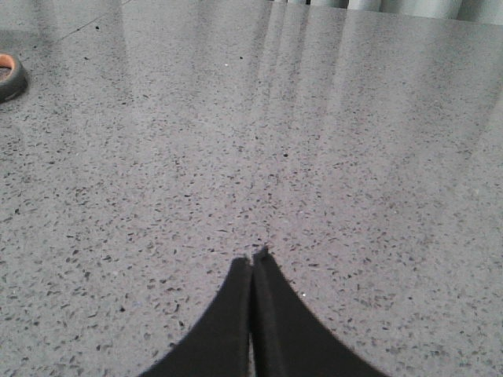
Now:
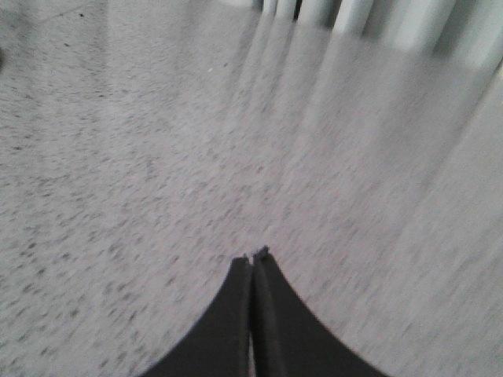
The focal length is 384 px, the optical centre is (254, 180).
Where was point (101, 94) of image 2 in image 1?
[124, 102]
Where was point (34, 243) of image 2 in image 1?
[78, 250]
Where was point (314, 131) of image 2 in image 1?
[338, 111]
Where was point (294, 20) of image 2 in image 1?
[307, 4]
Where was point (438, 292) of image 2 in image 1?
[486, 260]
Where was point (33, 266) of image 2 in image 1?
[79, 271]
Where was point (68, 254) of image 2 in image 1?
[110, 257]
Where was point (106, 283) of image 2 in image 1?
[148, 280]
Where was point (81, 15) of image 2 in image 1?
[97, 27]
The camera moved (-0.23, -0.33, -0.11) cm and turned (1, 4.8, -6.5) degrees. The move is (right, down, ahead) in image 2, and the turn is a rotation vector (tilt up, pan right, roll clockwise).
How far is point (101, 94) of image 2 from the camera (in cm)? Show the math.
In image 1: (124, 102)
Lens distortion: small
Corrected for the turn = (124, 102) rotated by (-1, -4.8, 6.5) degrees = (97, 90)
Disparity in x = 97 - 101 = -4 px, too small to triangulate
Estimated depth ≈ 28.7 cm
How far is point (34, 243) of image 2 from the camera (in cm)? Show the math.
In image 1: (78, 250)
Lens distortion: small
Corrected for the turn = (78, 250) rotated by (-1, -4.8, 6.5) degrees = (29, 237)
Disparity in y = 237 - 243 = -6 px, too small to triangulate
Estimated depth ≈ 16.7 cm
